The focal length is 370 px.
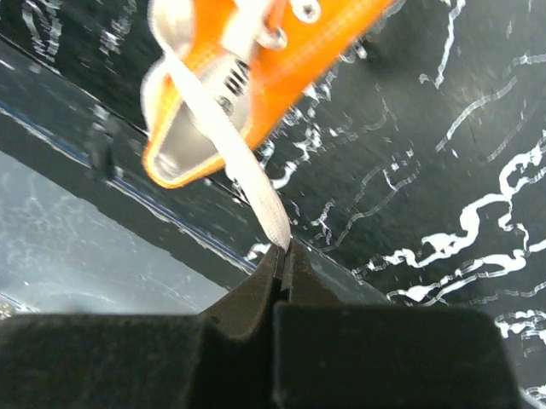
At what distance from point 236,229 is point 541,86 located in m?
0.237

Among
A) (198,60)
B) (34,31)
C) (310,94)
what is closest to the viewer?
(198,60)

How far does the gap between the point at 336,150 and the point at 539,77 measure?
11.5cm

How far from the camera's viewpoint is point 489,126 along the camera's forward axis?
0.633 ft

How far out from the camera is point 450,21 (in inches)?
6.68

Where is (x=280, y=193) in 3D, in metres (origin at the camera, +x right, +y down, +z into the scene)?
(0.006, -0.008, 0.277)

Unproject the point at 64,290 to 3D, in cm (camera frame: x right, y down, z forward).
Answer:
(-28.4, 11.9, 52.9)

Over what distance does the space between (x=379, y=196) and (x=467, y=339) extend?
225 mm

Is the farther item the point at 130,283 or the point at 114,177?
the point at 130,283

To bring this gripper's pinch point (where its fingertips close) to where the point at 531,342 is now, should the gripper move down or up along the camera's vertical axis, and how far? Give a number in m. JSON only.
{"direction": "down", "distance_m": 0.097}

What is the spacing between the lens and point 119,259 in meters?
0.419

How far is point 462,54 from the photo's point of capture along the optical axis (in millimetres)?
176

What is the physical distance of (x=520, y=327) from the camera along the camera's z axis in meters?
0.280

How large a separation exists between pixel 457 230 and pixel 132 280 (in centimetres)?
35.6

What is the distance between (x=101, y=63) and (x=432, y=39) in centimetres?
20.9

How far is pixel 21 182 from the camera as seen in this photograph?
1.262 ft

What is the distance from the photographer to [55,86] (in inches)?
11.33

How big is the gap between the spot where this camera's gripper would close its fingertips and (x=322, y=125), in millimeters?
108

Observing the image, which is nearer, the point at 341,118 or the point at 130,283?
the point at 341,118

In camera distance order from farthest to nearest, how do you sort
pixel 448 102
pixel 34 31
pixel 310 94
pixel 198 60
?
pixel 34 31
pixel 310 94
pixel 448 102
pixel 198 60

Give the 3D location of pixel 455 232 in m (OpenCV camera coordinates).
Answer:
(0.126, 0.019, 0.244)

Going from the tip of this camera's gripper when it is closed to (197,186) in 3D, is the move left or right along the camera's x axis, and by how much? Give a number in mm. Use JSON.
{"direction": "left", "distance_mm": 65}

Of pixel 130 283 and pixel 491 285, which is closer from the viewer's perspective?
pixel 491 285

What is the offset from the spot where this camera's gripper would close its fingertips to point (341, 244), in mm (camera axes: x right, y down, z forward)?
(49, 13, 141)

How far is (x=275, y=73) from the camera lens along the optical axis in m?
0.151

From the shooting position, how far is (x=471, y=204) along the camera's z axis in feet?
0.742

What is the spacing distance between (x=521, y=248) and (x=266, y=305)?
0.743 ft
